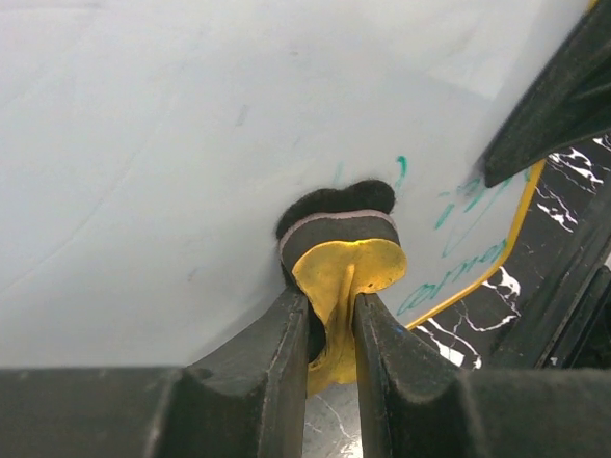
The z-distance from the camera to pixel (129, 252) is 10.5 centimetres.
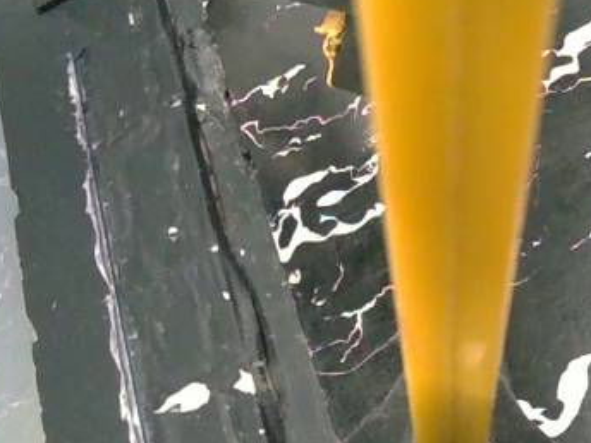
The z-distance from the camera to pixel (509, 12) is 4.5 centimetres.
